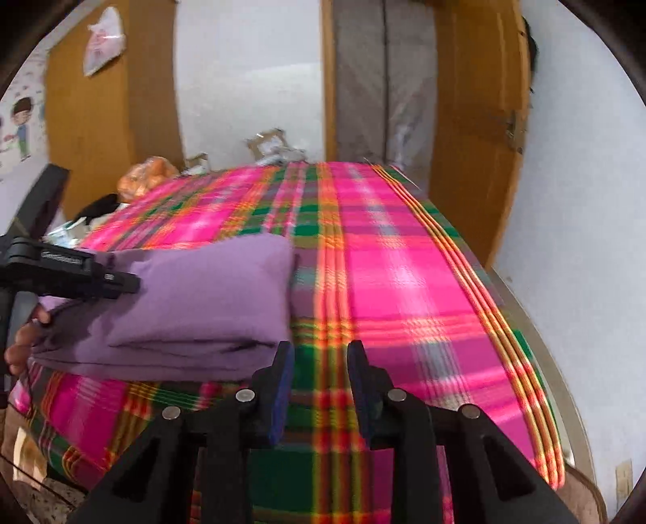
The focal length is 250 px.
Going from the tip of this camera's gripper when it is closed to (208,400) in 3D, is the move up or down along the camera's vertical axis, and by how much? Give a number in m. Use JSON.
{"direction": "down", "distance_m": 0.041}

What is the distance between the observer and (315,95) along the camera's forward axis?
1.170 metres

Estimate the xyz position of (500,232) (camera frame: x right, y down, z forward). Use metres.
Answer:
(0.806, -0.229, 0.880)

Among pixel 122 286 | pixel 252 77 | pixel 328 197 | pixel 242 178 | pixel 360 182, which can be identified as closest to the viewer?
pixel 122 286

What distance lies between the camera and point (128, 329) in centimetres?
15.5

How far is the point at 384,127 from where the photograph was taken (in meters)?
1.518

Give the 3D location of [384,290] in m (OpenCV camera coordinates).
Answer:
(0.058, 0.007, 0.221)

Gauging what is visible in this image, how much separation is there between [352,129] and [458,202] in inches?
35.50

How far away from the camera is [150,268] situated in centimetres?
21.1

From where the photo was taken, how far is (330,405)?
14.0cm

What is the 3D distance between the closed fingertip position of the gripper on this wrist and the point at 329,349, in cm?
4.6

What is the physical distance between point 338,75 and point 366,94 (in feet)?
0.791

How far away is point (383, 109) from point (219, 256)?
1.826 metres

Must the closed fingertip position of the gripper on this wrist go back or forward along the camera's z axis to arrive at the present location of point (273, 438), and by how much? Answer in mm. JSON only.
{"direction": "back", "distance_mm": 65}

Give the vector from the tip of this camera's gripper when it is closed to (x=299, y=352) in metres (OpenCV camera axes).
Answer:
(-0.016, 0.013, 0.043)

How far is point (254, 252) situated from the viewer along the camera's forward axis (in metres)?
0.207

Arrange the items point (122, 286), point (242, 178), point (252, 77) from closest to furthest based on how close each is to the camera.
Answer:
point (122, 286) < point (242, 178) < point (252, 77)

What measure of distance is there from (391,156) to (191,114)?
1.469m

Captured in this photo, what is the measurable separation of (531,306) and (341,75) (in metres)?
1.836

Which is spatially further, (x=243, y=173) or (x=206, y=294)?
(x=243, y=173)

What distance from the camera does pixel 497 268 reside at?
122.6 centimetres

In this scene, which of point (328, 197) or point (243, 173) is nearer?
point (328, 197)

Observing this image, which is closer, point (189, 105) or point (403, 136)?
point (189, 105)

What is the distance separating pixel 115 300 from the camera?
18.9cm

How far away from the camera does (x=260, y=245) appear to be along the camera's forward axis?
21.7 cm

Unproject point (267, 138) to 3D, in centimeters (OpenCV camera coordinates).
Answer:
(-30.7, -84.0, 123.5)

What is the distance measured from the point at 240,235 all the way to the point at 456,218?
139.7cm
